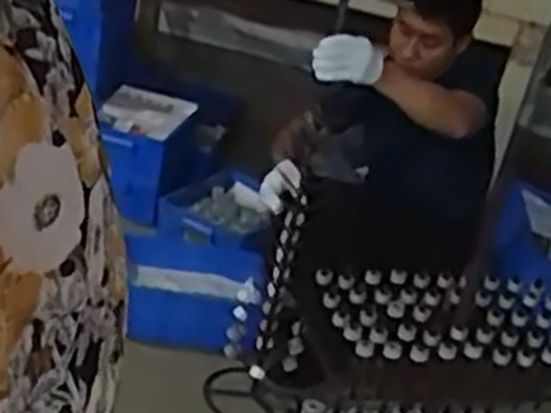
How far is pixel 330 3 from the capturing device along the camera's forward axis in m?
2.76

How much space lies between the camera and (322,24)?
8.929 ft

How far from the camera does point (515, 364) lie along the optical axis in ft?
5.33

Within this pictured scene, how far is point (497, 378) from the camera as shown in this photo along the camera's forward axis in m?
1.60

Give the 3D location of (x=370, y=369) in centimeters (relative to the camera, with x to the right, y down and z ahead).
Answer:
(16.1, 27.8, 160.9)

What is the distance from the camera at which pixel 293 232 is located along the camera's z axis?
2.02m

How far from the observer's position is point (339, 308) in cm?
164.5

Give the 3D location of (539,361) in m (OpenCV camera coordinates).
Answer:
(0.452, 0.266, 1.640)

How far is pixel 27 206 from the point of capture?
0.561 feet

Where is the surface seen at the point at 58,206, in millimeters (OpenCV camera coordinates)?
(-41, 0, 174)

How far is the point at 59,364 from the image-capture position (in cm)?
19.1

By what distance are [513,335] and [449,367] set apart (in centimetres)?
17.7

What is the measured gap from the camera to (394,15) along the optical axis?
219.0 cm

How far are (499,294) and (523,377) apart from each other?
0.23m
